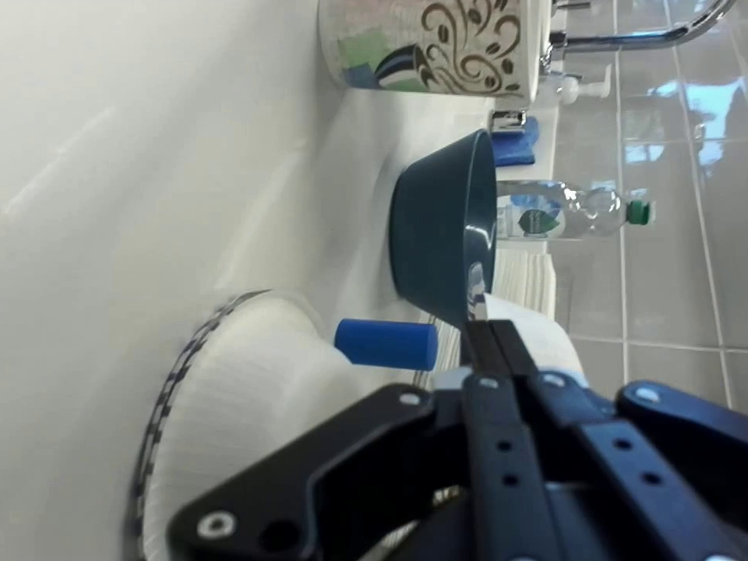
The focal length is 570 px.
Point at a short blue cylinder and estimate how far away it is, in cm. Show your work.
Position in the image: (386, 342)
Opposite edges: (334, 341), (437, 348)
Size in pixels = sqrt((437 - 334)^2 + (348 - 341)^2) = 103 px
Physical size ≈ 6.5 cm
Distance = focal length * physical size / size in pixels = 570 * 6.5 / 103 = 36.0 cm
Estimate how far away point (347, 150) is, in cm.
37.1
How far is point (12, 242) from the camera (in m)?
0.151
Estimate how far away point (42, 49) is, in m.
0.157
